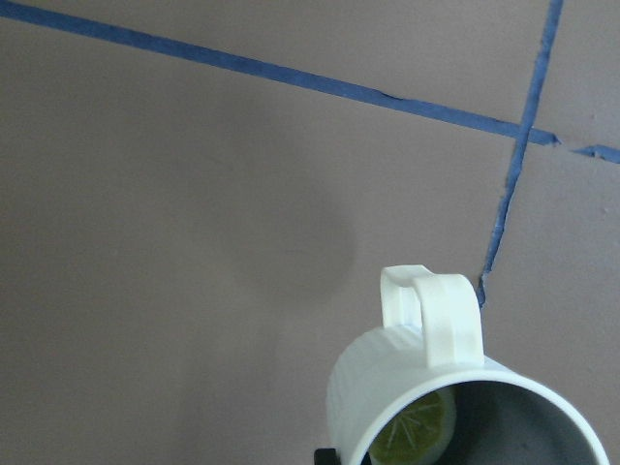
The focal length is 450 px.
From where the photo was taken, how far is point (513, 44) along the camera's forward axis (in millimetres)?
311

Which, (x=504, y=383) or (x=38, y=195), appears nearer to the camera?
(x=504, y=383)

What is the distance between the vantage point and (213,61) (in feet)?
0.945

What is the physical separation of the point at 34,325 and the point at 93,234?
71 millimetres

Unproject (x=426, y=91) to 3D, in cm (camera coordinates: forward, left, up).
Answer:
(30.8, -7.9, 9.8)

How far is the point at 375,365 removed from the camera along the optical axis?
6.95 inches

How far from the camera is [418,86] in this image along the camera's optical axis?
30.7cm

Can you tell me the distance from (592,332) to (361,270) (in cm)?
19.1

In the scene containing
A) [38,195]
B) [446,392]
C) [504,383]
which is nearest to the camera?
[504,383]

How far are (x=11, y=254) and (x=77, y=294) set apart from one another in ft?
0.156

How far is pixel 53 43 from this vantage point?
0.903ft

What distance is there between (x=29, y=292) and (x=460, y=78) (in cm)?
32.0

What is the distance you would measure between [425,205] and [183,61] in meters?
0.188

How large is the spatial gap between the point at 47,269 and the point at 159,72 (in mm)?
146

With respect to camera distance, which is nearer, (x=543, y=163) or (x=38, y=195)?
(x=38, y=195)

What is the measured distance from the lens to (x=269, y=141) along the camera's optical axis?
29.9 cm

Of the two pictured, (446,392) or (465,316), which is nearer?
(465,316)

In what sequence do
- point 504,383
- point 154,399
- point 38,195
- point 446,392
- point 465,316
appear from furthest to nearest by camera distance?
point 154,399 > point 38,195 > point 446,392 > point 504,383 > point 465,316

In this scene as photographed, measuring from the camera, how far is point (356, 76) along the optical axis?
0.300 m

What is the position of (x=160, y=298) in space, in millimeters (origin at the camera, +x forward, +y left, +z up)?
(303, 101, -43)

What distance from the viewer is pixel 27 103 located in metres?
0.278

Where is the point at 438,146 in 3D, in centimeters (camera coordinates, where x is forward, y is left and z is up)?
(31.4, -8.9, 6.1)

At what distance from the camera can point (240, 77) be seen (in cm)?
29.2
